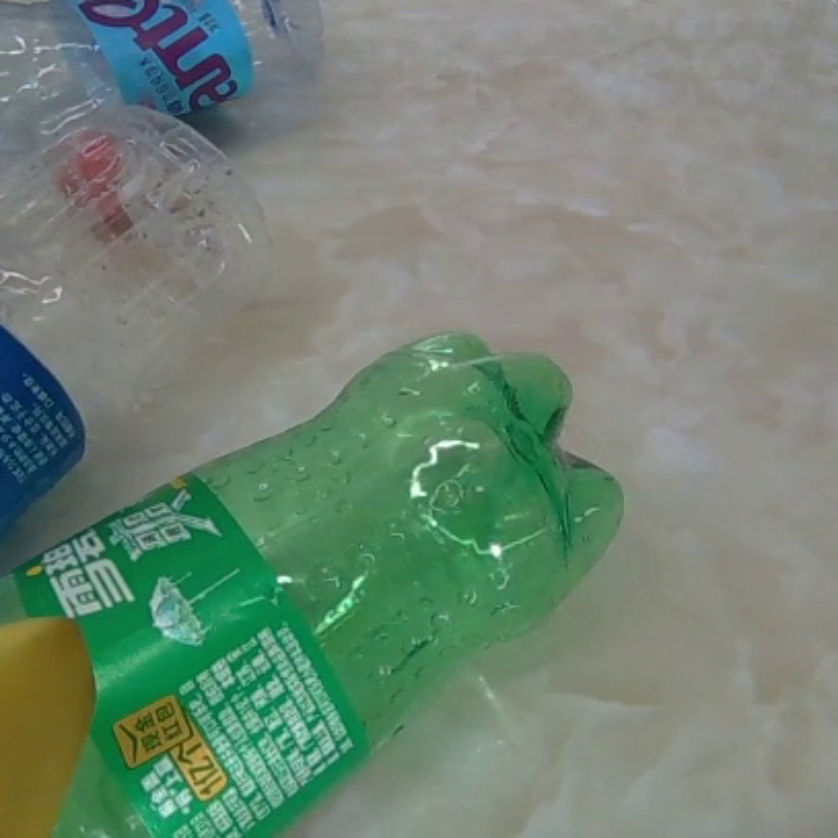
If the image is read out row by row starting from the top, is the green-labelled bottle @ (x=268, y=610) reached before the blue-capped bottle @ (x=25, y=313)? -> no
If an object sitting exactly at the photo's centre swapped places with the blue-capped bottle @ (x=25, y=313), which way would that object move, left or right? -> left
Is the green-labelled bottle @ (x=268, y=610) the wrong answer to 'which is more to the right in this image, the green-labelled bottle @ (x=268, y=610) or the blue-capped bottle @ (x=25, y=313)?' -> no
